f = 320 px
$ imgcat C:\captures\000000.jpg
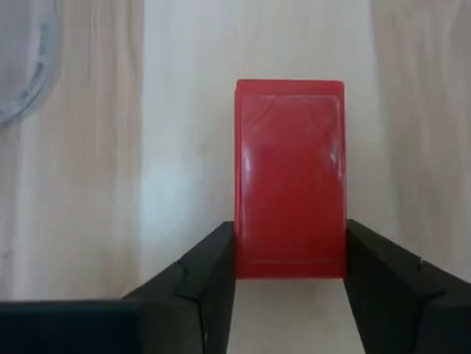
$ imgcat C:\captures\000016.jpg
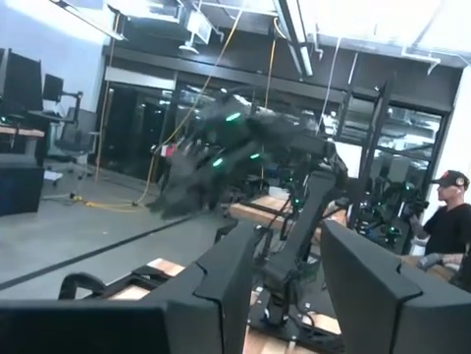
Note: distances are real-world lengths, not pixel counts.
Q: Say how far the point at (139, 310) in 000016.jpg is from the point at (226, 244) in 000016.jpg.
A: 2.0 in.
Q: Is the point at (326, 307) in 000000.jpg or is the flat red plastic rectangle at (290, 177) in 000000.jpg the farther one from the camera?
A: The point at (326, 307) in 000000.jpg.
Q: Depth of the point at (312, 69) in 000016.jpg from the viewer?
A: 184.4 in.
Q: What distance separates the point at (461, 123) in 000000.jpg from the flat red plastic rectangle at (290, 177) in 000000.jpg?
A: 3.4 in.
